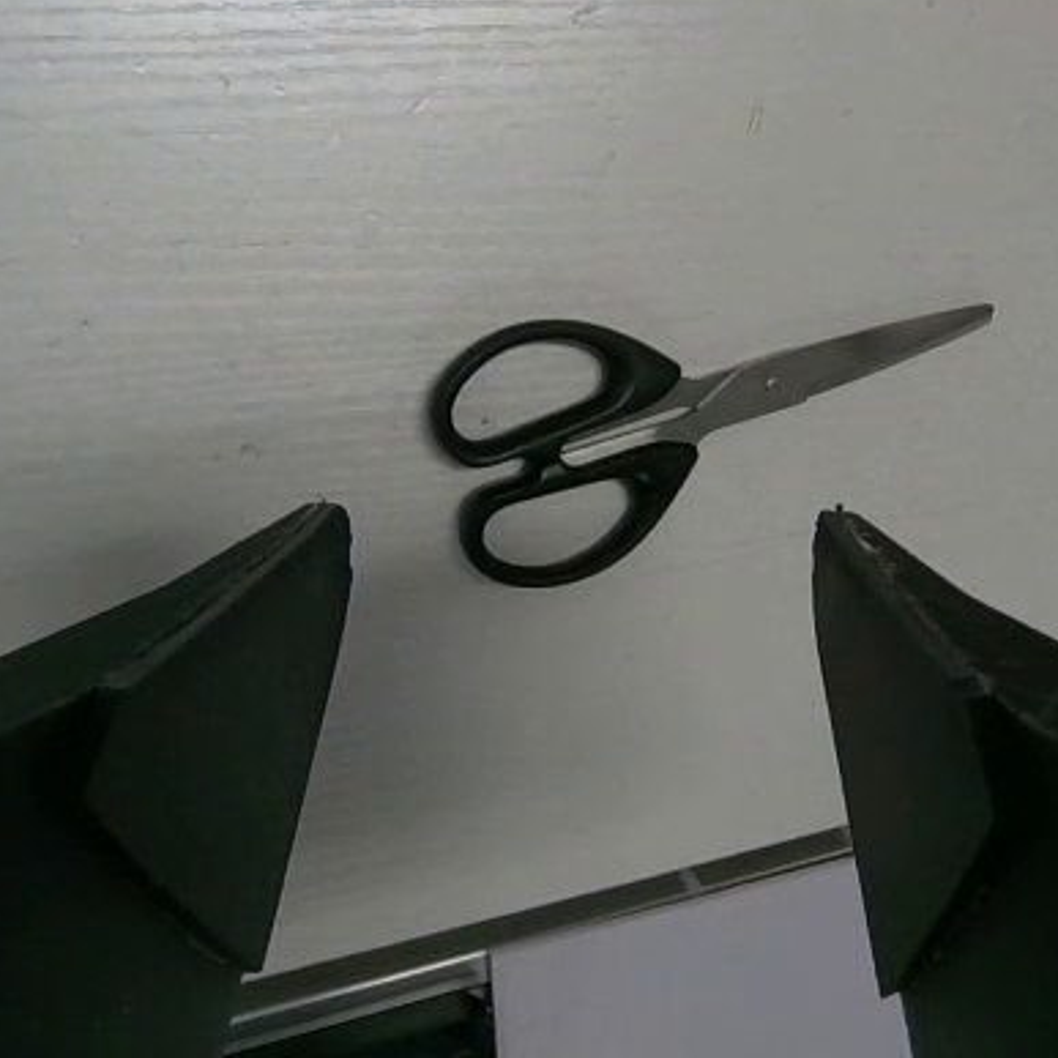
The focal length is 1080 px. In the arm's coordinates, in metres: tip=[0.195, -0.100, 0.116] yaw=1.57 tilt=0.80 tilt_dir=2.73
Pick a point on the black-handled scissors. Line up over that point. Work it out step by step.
Black-handled scissors: pixel (649, 414)
Going straight down, the gripper lands at: (418, 410)
Offset right in the picture ≈ 0.056 m
Offset up in the picture ≈ -0.004 m
Picture right, in the arm's axes = (cos(yaw), sin(yaw)) = (cos(1.57), sin(1.57)) = (0.001, 1.000)
Picture up, in the arm's axes = (-sin(yaw), cos(yaw)) = (-1.000, 0.001)
Move = offset right * picture right + offset up * picture up = 0.056 * (0.001, 1.000) + (-0.004) * (-1.000, 0.001) = (0.004, 0.056) m
New position = tip + move = (0.195, -0.100) + (0.004, 0.056) = (0.199, -0.044) m
Distance to move = sqrt(0.004^2 + 0.056^2) = 0.056 m
Lined up before the move (within 0.02 m)? 0.056 >= 0.02, so no
